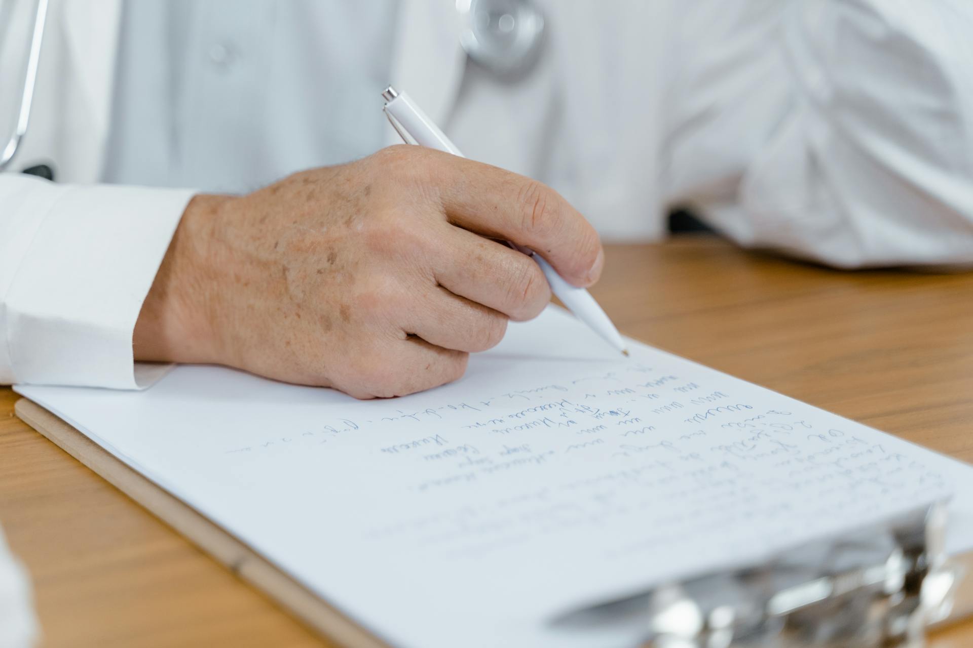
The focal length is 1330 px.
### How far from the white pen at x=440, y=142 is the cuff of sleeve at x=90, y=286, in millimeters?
138 millimeters

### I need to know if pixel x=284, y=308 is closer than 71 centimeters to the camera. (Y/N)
Y

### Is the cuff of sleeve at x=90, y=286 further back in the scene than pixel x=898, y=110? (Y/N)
N

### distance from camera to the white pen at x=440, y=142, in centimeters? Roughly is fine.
49 centimeters

